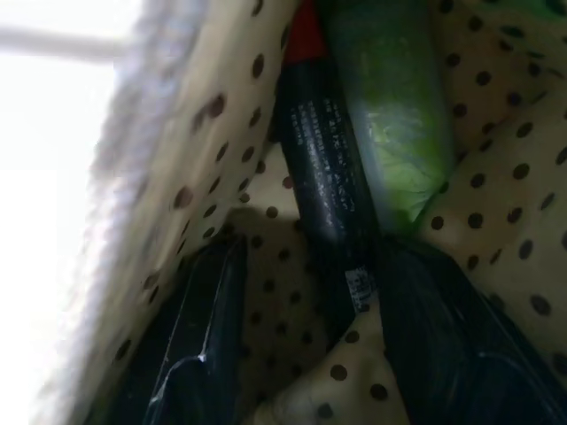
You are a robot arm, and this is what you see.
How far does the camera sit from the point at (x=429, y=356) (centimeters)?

6.7 cm

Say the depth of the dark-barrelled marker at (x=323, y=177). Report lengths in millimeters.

93 mm

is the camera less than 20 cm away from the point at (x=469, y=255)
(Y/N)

Y

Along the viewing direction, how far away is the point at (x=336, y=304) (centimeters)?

9.8 cm

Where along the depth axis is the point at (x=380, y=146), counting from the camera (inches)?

3.8 in

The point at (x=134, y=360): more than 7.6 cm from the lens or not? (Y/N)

N

